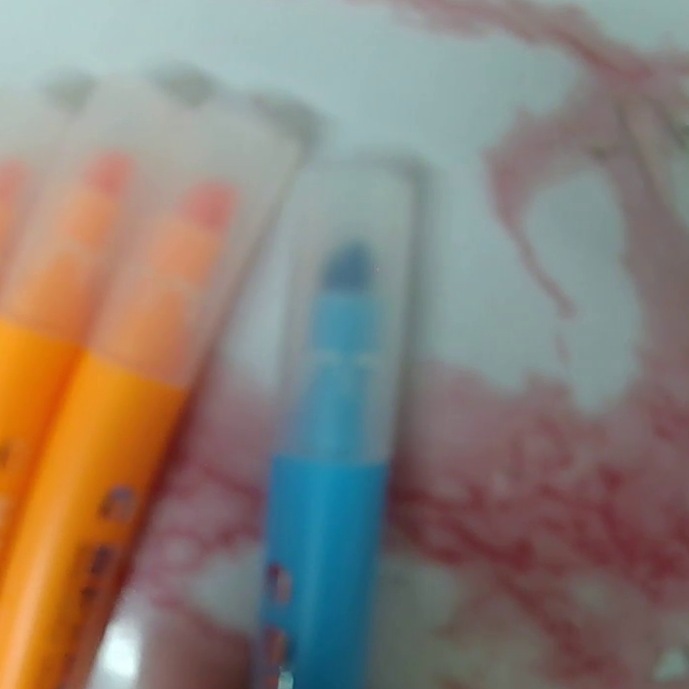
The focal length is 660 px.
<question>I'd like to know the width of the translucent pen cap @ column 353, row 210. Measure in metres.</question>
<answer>About 0.015 m.</answer>
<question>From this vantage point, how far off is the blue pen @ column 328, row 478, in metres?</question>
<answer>About 0.078 m.</answer>
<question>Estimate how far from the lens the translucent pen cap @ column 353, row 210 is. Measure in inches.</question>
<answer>About 3.1 in.</answer>
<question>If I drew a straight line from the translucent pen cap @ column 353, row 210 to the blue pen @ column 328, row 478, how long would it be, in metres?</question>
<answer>About 0.033 m.</answer>
